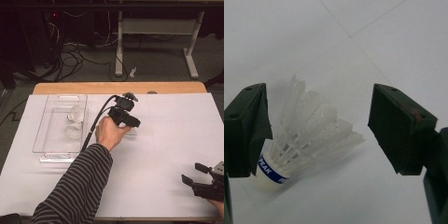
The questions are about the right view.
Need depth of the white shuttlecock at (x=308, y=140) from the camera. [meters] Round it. 0.12 m
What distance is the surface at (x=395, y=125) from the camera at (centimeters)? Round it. 9 cm
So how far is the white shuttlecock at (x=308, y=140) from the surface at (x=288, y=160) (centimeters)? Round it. 2 cm
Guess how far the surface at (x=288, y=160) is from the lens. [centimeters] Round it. 13 cm
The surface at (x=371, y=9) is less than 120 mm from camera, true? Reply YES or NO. NO
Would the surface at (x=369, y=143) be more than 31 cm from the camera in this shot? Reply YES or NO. NO
